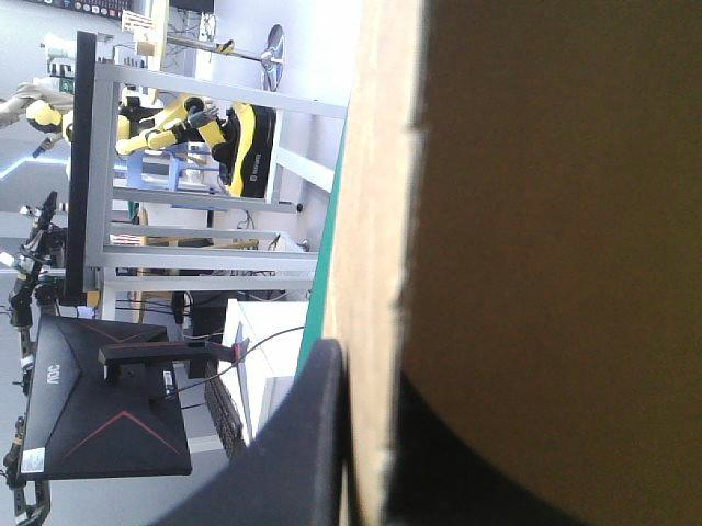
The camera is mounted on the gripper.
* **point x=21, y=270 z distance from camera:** 2.0m
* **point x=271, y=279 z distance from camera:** 2.5m
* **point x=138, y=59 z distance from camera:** 3.4m
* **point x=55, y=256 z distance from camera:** 2.2m
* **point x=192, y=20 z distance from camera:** 5.0m
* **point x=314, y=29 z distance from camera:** 3.1m
